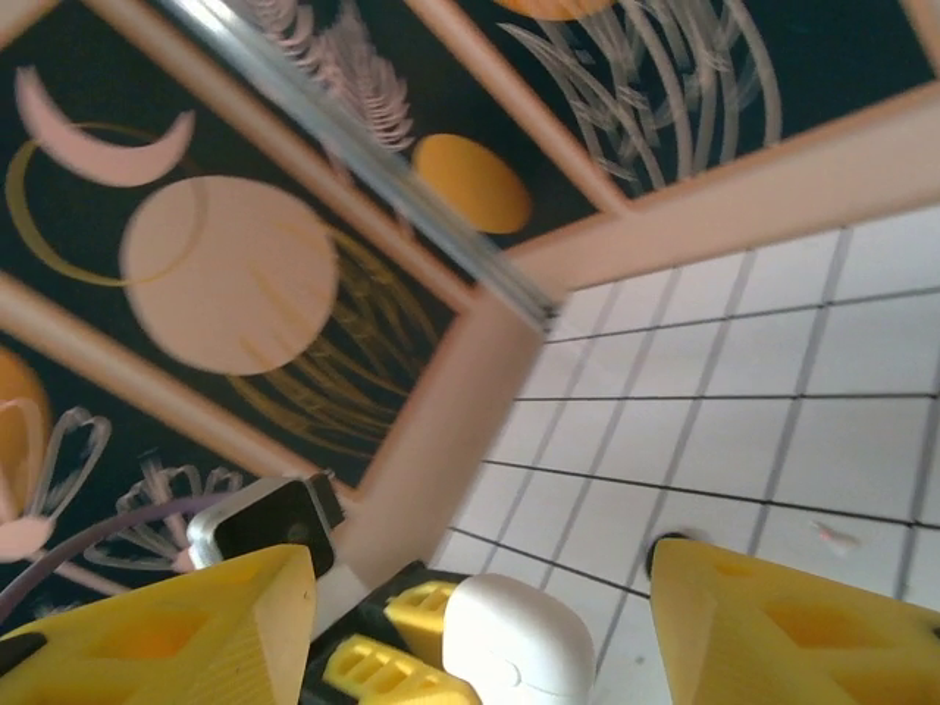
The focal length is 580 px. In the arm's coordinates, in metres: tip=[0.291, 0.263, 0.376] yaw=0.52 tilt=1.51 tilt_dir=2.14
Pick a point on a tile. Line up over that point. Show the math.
Tile: at (854, 456)
Where the gripper would land: below the picture
Error right in the picture ≈ 0.055 m
Error up in the picture ≈ 0.271 m
Picture right, in the arm's axes = (cos(yaw), sin(yaw)) = (cos(0.52), sin(0.52)) = (0.868, 0.497)
Picture up, in the arm's axes = (-sin(yaw), cos(yaw)) = (-0.497, 0.868)
Move = error right × picture right + error up × picture up = 0.055 × (0.868, 0.497) + 0.271 × (-0.497, 0.868) = (-0.087, 0.263) m
New position = tip + move = (0.291, 0.263) + (-0.087, 0.263) = (0.204, 0.526) m
Length of the move = √((-0.087)² + 0.263²) = 0.277 m
Lined up already (within 0.02 m)? 0.277 ≥ 0.02, so no
